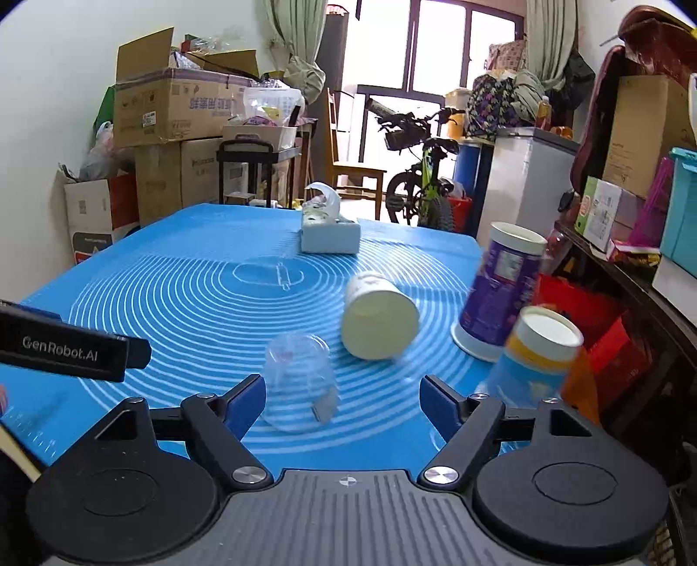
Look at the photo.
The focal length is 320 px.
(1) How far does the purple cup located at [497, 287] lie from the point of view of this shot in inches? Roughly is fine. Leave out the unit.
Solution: 11
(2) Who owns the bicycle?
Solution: Can't tell from the photo.
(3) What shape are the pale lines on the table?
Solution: They are mostly concentric curves, like rings.
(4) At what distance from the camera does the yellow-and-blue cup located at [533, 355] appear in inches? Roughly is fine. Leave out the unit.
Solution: 8
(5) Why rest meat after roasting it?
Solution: Resting helps the meat keep more of its juices when it is cut.
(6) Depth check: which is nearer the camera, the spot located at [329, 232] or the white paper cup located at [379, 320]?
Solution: white paper cup
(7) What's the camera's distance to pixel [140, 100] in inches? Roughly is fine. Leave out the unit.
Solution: 26
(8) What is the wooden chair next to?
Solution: A bicycle.
